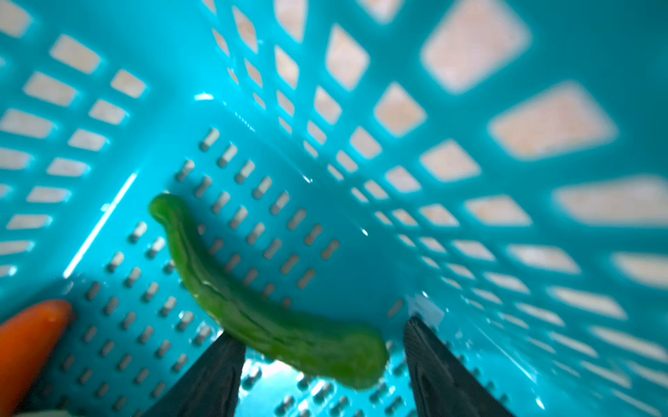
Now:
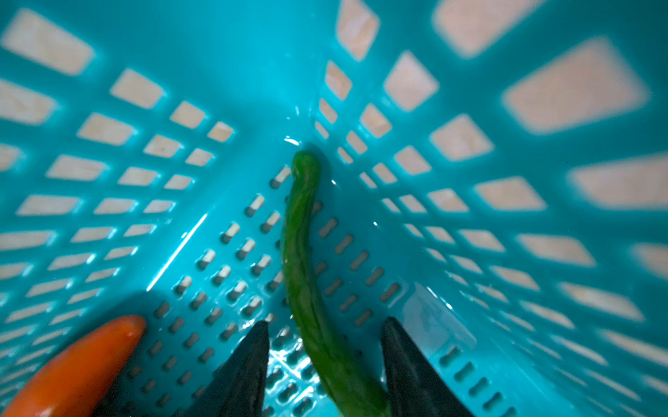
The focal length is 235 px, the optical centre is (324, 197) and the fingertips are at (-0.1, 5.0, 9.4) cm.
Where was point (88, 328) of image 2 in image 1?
[5, 315]
